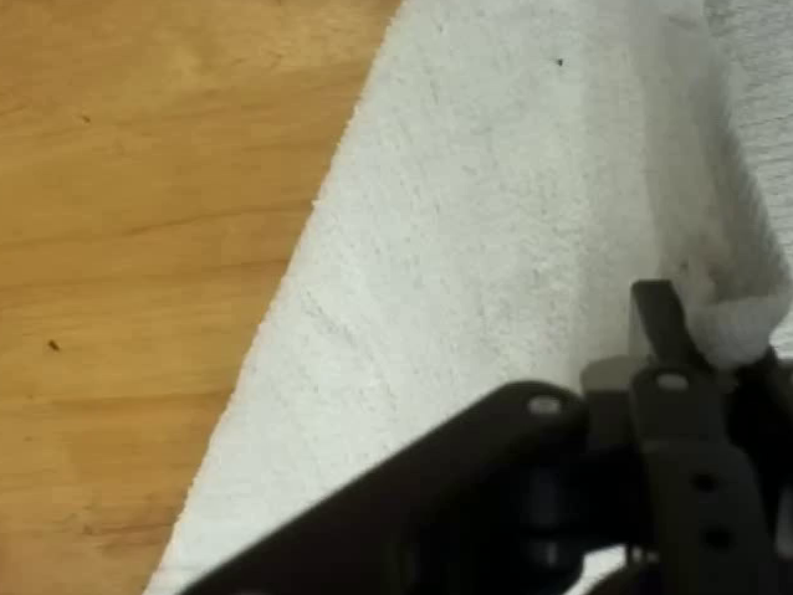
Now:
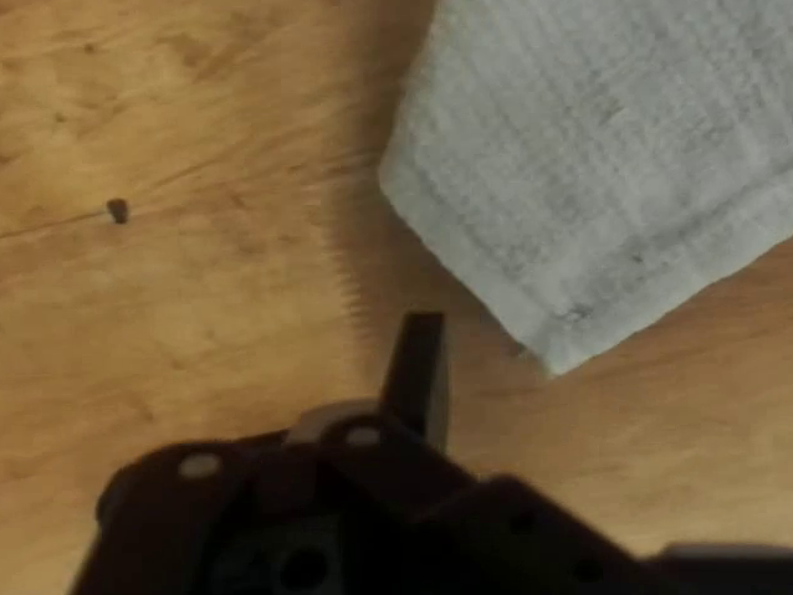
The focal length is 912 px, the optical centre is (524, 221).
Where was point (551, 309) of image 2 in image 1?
out of view
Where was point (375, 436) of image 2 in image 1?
on the gripper
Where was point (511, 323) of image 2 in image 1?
out of view
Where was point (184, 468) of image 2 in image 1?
on the gripper
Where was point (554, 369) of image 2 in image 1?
out of view
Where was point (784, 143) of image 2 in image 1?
out of view
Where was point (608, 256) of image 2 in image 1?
out of view
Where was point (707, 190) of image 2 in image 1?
out of view
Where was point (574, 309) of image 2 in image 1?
out of view
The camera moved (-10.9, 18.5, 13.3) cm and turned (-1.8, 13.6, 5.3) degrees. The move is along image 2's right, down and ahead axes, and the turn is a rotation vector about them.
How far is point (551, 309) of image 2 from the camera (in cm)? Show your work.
Match in image 1: out of view, so can't triangulate
Estimated depth ≈ 23.1 cm
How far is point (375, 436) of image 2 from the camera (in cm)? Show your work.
Match in image 1: it moves with the camera, so can't triangulate
Estimated depth ≈ 11.5 cm
